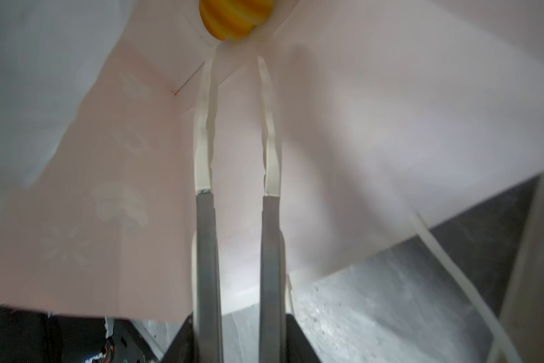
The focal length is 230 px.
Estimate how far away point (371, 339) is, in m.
0.17
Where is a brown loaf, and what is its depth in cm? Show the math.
Position in the image: (229, 16)
Edge pixels: (202, 19), (266, 19)
Apparent size = 266 - 202 = 64 px
Real size ≈ 6.0 cm
Distance = focal length · real size / apparent size = 230 · 6.0 / 64 = 21.6 cm
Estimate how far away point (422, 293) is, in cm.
15.5
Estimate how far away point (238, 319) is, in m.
0.23
